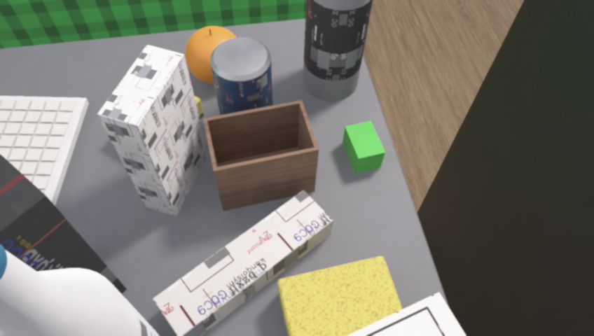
<question>Is the distance from the camera to the sponge at (337, 299) smaller than the distance from the camera to the bin at (261, 142)?</question>
<answer>yes</answer>
<question>dist the bin at (261, 142) to the block at (363, 147)? Roughly is fine. Spell it out.</question>
<answer>five inches</answer>
<question>Give me the direct distance from the box at (244, 267) to the sponge at (337, 299). Roughly is fine. Spell it out.</question>
<answer>four inches</answer>
<question>Guess how far the block at (363, 147) is from the lens. Roughly is fine. Spell it out.</question>
<answer>twenty-two inches</answer>
